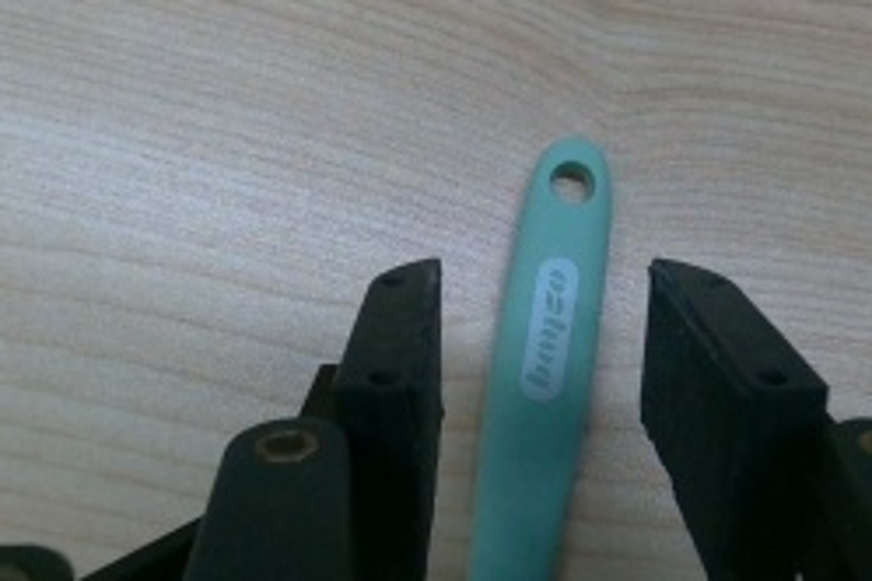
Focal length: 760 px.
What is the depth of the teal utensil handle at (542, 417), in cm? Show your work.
Real size ≈ 1.7 cm
Edges: (484, 409), (584, 424)
Size in pixels = √((584 - 484)² + (424 - 409)²) = 101 px
Distance = focal length · real size / size in pixels = 760 · 1.7 / 101 = 12.8 cm
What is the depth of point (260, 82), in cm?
14.2
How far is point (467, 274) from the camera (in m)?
0.14
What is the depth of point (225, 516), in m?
0.06
